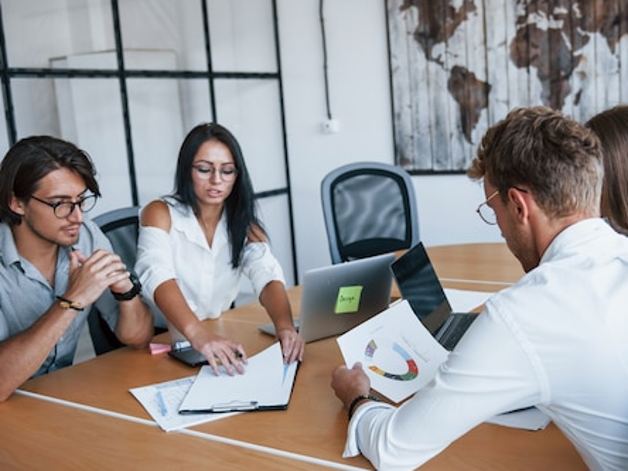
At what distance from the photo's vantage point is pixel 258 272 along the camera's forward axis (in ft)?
7.71

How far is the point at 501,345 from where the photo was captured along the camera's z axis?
3.38ft

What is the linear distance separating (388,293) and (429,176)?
7.78ft

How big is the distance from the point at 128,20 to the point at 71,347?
2235mm

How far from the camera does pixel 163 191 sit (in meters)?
4.02

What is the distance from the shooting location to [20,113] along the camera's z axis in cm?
328

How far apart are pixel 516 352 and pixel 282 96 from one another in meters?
4.02

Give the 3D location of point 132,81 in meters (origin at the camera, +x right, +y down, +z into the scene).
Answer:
(-0.95, -0.81, 3.81)

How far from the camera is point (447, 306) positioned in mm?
1967

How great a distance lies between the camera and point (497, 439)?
4.37 feet

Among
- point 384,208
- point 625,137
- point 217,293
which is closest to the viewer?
point 625,137

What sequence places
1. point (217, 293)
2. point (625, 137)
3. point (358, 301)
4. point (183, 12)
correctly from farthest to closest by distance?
point (183, 12)
point (217, 293)
point (358, 301)
point (625, 137)

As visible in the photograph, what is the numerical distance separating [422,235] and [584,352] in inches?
137

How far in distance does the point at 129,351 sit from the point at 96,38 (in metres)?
2.12

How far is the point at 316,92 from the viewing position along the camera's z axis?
4725 millimetres

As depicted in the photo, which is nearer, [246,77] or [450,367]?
[450,367]

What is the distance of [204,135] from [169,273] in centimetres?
47

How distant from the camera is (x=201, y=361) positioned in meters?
1.85

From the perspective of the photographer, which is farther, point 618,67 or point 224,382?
point 618,67

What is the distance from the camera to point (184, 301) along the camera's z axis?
6.82 feet

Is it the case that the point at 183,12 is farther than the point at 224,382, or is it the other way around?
the point at 183,12

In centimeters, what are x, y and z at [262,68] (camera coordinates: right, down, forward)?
(-34, -109, 474)

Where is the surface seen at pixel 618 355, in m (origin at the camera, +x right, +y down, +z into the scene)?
(0.44, 0.17, 1.02)
